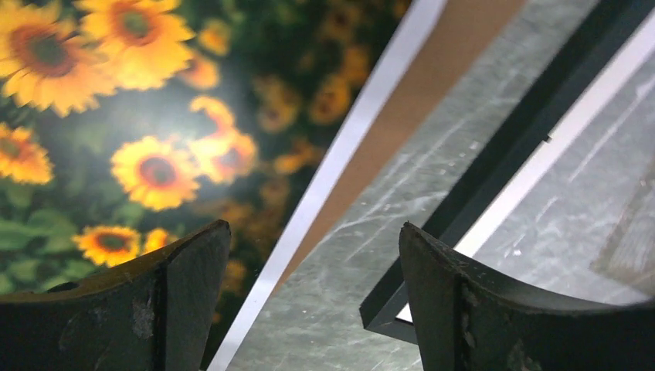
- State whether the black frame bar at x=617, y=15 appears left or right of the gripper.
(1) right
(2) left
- 1
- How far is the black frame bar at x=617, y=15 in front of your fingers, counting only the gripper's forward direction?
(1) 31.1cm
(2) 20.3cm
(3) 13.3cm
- 3
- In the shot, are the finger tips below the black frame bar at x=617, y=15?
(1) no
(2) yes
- 2
